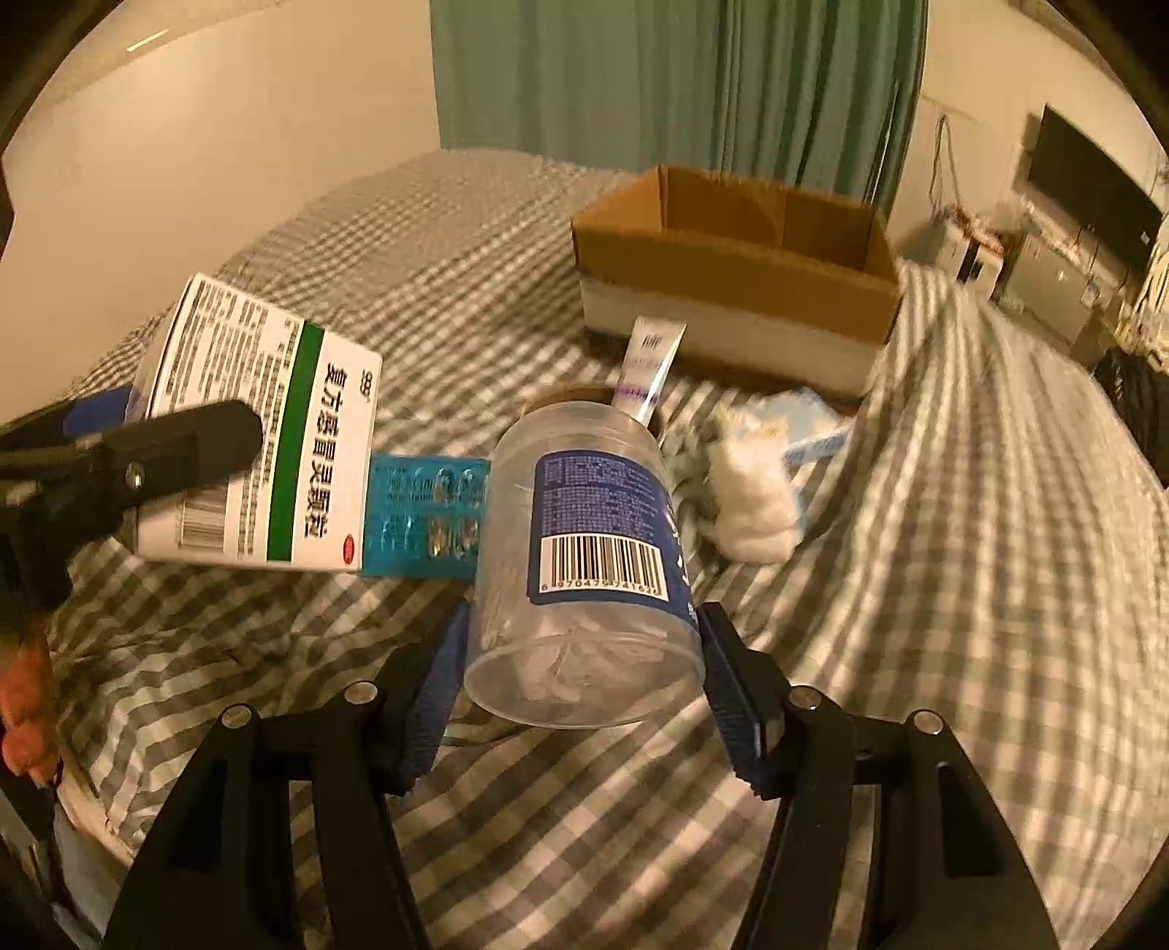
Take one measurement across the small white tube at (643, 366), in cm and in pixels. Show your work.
True size ≈ 2.8 cm
Edges: (623, 359), (666, 375)
Size in the image = √((666 − 623)² + (375 − 359)²) = 46 px
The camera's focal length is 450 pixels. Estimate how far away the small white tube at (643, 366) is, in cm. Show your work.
Depth = focal length × true size / size in the image = 450 × 2.8 / 46 = 27.4 cm
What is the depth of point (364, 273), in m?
0.467
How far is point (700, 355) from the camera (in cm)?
31.1
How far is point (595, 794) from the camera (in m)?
0.133
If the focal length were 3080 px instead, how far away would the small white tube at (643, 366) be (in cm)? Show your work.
Depth = focal length × true size / size in the image = 3080 × 2.8 / 46 = 187.5 cm
